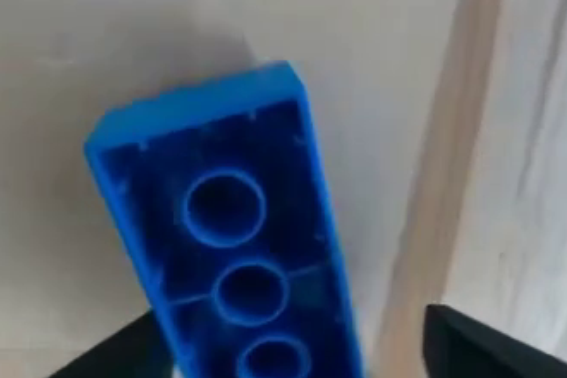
up/down in my cam frame to face the blue block @ (251, 275)
Tell me briefly. -> Camera frame says up.
lateral delta fingertips to the blue block @ (251, 275)
Tell me briefly. -> 1.1 centimeters left or so.
depth of the blue block @ (251, 275)
Tell me briefly. -> It's roughly 9.4 centimeters from the lens.
